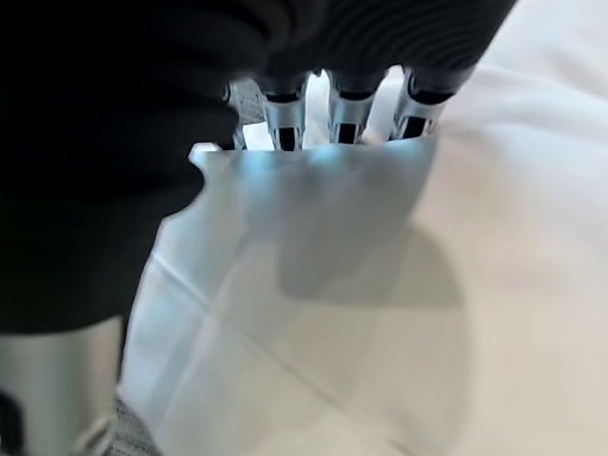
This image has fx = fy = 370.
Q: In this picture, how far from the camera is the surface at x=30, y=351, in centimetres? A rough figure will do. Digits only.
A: 7
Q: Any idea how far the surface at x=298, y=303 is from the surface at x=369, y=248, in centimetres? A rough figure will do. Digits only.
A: 4
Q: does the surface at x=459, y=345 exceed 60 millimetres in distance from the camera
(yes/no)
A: Yes
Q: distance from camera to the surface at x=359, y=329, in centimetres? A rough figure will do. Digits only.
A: 14
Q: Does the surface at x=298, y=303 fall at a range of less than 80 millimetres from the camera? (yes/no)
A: No
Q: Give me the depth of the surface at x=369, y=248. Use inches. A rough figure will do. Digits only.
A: 6
